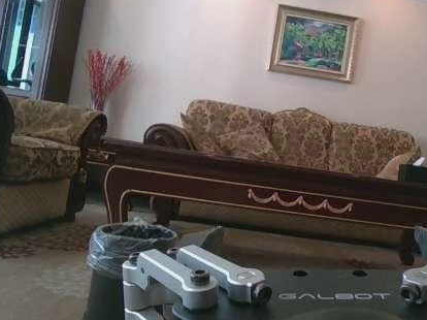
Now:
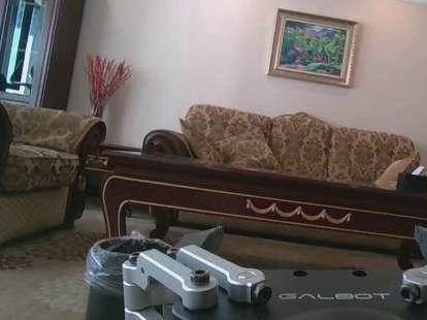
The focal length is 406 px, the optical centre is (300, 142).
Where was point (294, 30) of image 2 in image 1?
[295, 25]
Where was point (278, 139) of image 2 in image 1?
[279, 134]
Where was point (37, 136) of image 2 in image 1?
[39, 128]
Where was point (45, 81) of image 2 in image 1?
[46, 79]
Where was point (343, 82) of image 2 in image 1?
[344, 77]
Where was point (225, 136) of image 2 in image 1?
[226, 131]
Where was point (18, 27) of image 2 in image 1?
[18, 25]
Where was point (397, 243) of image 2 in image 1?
[398, 233]
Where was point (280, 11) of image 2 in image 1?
[280, 7]
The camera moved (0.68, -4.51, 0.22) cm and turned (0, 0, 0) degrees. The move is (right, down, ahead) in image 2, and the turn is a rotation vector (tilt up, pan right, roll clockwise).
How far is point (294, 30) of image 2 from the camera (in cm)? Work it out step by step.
In image 1: (295, 25)
Lens distortion: small
Corrected for the turn = (295, 25) rotated by (0, 0, 0) degrees = (295, 25)
Shift in y = 25 - 30 = -5 px, too small to triangulate
Estimated depth ~ 386.6 cm
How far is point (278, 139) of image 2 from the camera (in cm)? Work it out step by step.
In image 1: (279, 134)
Lens distortion: small
Corrected for the turn = (279, 134) rotated by (0, 0, 0) degrees = (279, 134)
Shift in y = 134 - 139 = -5 px, too small to triangulate
Estimated depth ~ 351.8 cm
